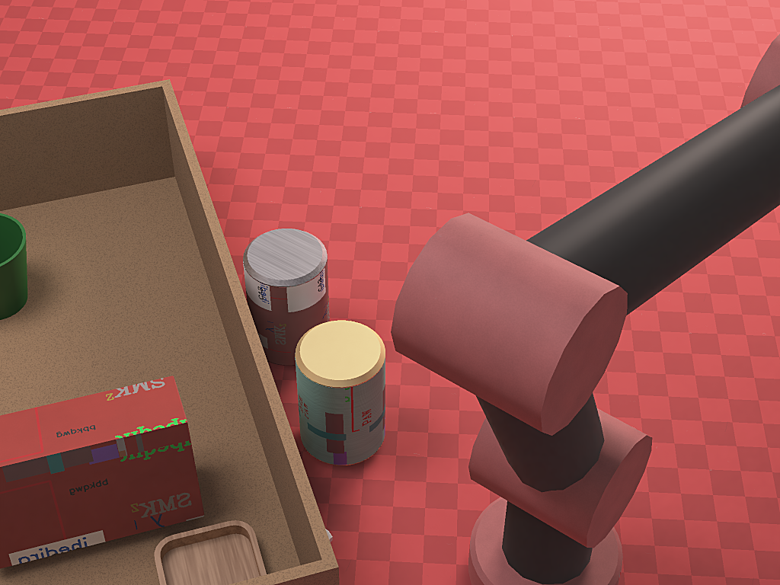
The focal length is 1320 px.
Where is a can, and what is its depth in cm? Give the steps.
Pixel: (341, 391)
Endpoints: (340, 321), (340, 465)
Apparent span = 465 - 321 = 144 px
Physical span ~ 12.5 cm
Distance from the camera = focal length * physical span / apparent span = 1320 * 12.5 / 144 = 114.6 cm
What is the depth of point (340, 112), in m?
1.48
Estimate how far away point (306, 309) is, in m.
1.16
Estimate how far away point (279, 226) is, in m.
1.35
